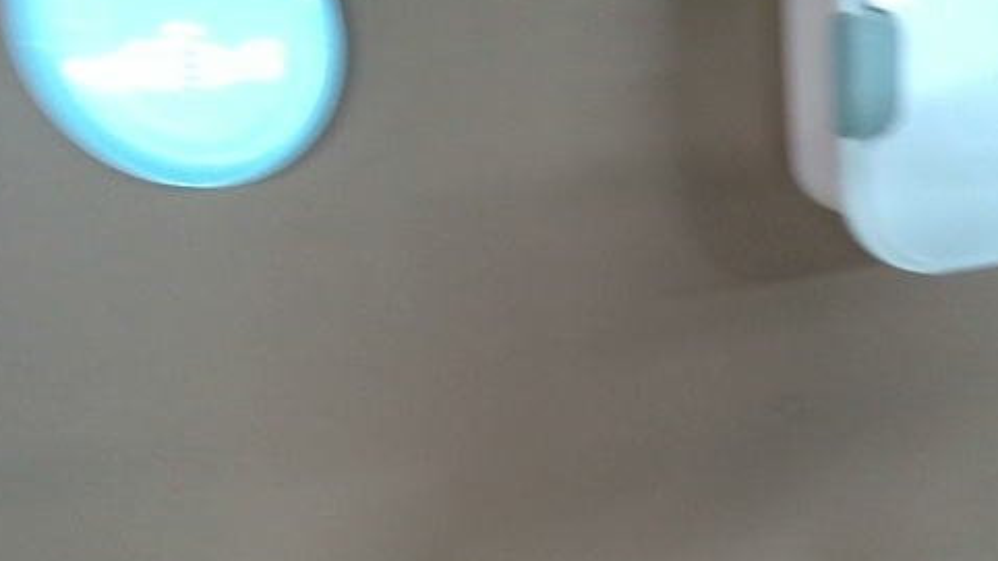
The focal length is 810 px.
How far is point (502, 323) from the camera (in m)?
0.608
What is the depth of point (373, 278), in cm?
57.9
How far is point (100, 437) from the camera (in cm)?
58.1
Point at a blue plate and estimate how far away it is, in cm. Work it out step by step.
Location: (174, 30)
Endpoints: (5, 36), (344, 36)
Size in pixels = 344 − 5 = 339 px
True size ≈ 19.8 cm
Distance from the camera = focal length × true size / size in pixels = 810 × 19.8 / 339 = 47.3 cm
